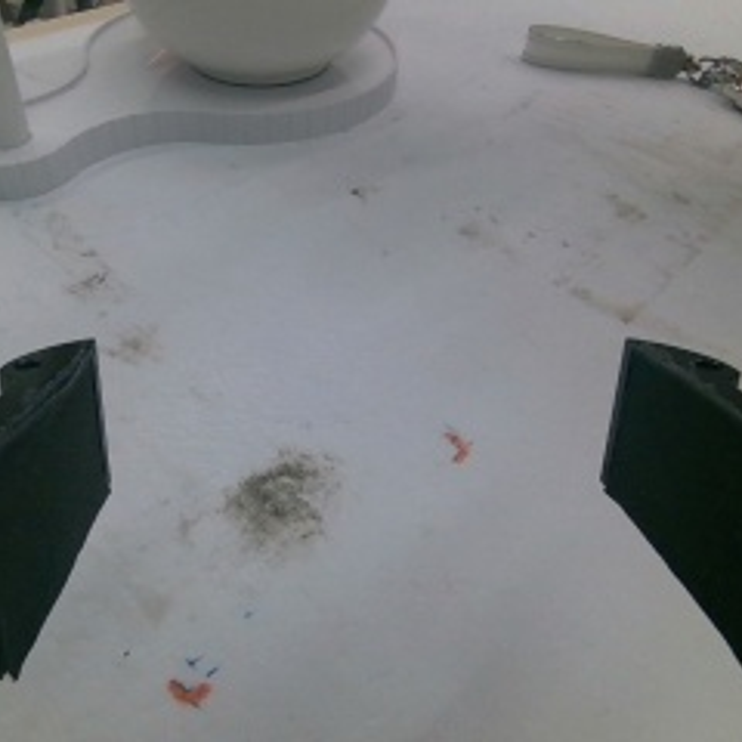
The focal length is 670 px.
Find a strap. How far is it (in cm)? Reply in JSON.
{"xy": [564, 47], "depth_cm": 39.4}
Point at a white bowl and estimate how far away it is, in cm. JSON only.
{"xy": [255, 41], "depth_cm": 29.8}
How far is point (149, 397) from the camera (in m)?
0.205
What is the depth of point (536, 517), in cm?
18.1
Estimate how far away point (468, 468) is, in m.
0.192
